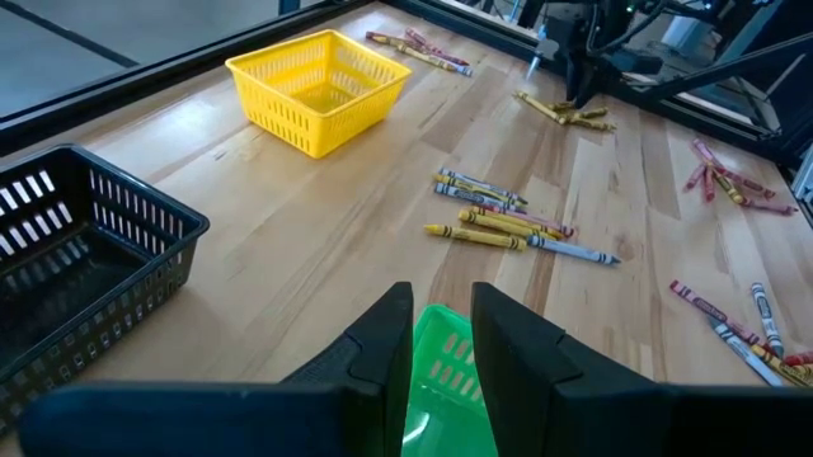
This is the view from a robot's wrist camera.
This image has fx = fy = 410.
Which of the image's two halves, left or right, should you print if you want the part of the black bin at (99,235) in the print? left
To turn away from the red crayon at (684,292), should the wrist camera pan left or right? left
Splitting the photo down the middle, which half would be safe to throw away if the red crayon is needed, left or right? left
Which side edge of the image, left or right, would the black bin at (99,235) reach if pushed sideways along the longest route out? right
